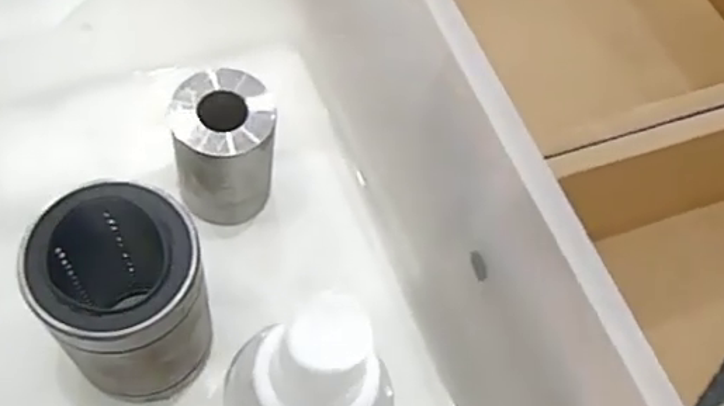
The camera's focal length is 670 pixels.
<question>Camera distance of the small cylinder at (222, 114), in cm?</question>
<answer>Close to 23.9 cm.</answer>
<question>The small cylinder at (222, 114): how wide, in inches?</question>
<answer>It's about 1.4 in across.</answer>
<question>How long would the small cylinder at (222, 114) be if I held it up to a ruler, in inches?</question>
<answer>Around 2.2 in, longest side.</answer>
